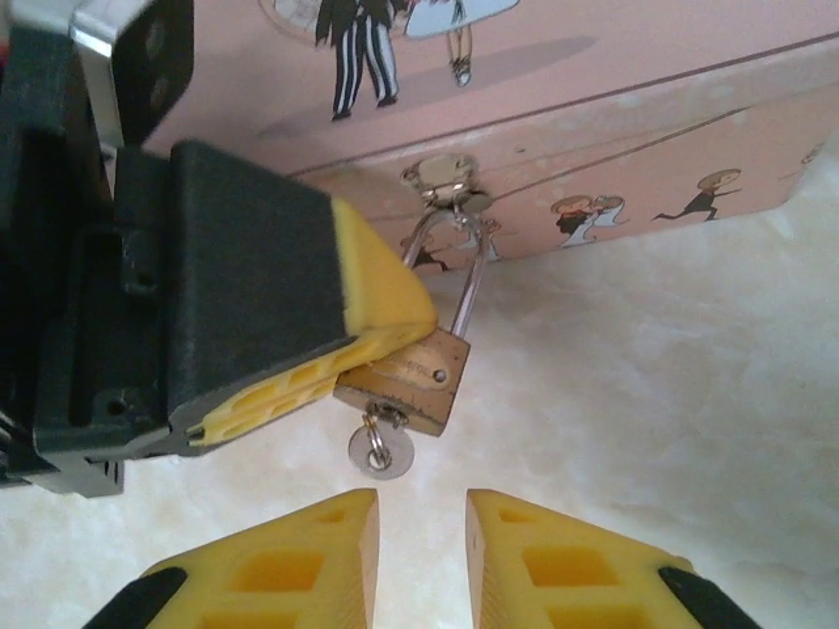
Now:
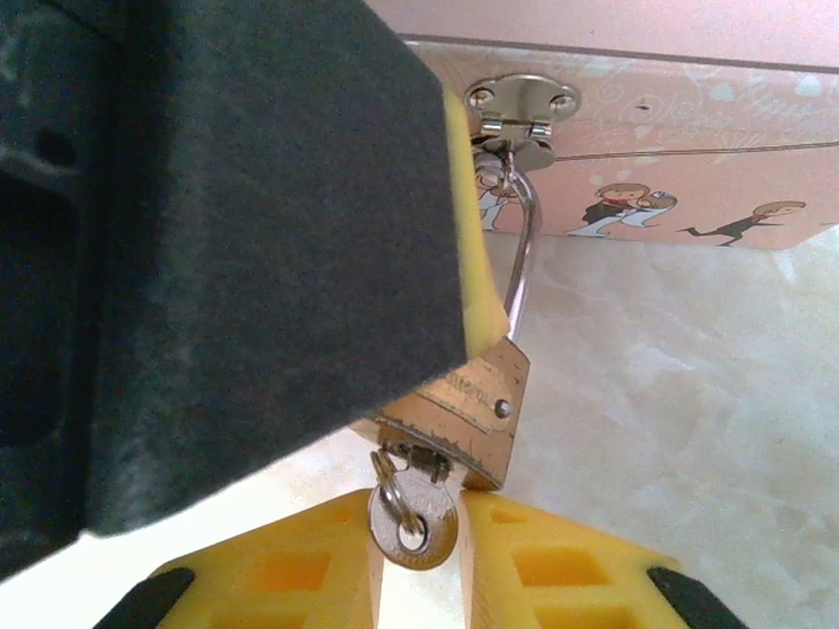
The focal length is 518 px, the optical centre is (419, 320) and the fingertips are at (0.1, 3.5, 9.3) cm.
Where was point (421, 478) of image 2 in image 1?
[387, 426]
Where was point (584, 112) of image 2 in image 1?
[484, 165]
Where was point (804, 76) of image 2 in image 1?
[619, 97]
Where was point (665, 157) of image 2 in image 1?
[577, 173]
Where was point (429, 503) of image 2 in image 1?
[395, 444]
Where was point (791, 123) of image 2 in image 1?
[641, 126]
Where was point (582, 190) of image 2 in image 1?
[539, 212]
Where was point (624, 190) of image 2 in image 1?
[572, 203]
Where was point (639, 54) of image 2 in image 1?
[493, 122]
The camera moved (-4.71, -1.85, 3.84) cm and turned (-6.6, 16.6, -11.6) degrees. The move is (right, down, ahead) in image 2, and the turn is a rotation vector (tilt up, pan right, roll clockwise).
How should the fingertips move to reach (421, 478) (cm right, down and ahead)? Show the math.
Same point in image 1: (387, 426)
Lens distortion: small
With the camera's turn undone = (387, 426) rotated by (6.6, -16.6, 11.6) degrees = (216, 345)
Disparity in x = 216 - 421 = -205 px
Pixels from centre = 216 - 419 = -203 px
Depth = (focal length × move right - pixels from centre × move ahead) / disparity = (518 × (-4.71) - (-203) × 3.84) / (-205) = (-2439.78 - (-779.52)) / (-205) = -1660.26 / (-205) = 8.1 cm
Right of the camera = (x - centre x) × depth / focal length = (421 - 419) × 8.1 / 518 = 0.0 cm
Down from the camera = (y - centre y) × depth / focal length = (478 - 320) × 8.1 / 518 = 2.5 cm
From the fingertips = (right, down, depth) - fingertips = (0.0, 2.5, 8.1) - (0.1, 3.5, 9.3) = (-0.1, -1.0, -1.2) cm
Between the fingers? maybe
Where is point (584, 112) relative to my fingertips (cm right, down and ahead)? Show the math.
Same point in image 1: (484, 165)
Lens distortion: small
With the camera's turn undone = (484, 165) rotated by (6.6, -16.6, 11.6) degrees = (371, 100)
Disparity in x = 371 - 584 = -213 px
Pixels from centre = 371 - 419 = -48 px
Depth = (focal length × move right - pixels from centre × move ahead) / disparity = (518 × (-4.71) - (-48) × 3.84) / (-213) = (-2439.78 - (-184.32)) / (-213) = -2255.46 / (-213) = 10.6 cm
Right of the camera = (x - centre x) × depth / focal length = (584 - 419) × 10.6 / 518 = 3.4 cm
Down from the camera = (y - centre y) × depth / focal length = (112 - 320) × 10.6 / 518 = -4.3 cm
From the fingertips = (right, down, depth) - fingertips = (3.4, -4.3, 10.6) - (0.1, 3.5, 9.3) = (3.3, -7.8, 1.3) cm
Between the fingers? no
